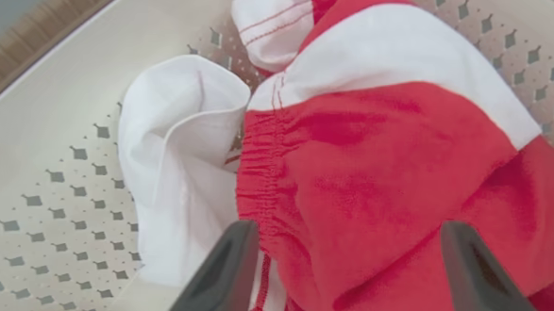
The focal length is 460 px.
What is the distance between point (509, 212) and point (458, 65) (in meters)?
0.060

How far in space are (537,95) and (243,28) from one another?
0.426 ft

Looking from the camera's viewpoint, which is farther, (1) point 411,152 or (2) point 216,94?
(2) point 216,94

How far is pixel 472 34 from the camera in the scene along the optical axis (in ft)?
0.646

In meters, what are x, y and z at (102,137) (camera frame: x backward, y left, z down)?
(-0.206, 0.071, -0.007)

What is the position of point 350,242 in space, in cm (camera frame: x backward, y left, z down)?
(-14.4, -2.3, 2.8)

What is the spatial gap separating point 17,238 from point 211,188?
79mm

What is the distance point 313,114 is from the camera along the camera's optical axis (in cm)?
15.6

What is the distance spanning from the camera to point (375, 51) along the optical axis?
14.8 centimetres

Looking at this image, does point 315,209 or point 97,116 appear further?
point 97,116

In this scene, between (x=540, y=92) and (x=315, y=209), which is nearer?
(x=315, y=209)

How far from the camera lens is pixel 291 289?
0.155 meters

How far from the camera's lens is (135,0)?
17.4 cm

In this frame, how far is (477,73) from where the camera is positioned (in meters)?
0.149

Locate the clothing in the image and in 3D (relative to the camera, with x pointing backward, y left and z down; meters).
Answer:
(379, 191), at (-0.147, -0.033, 0.012)

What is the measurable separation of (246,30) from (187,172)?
0.062 m

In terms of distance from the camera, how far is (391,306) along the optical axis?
0.144 m

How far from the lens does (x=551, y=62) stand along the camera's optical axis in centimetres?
17.6
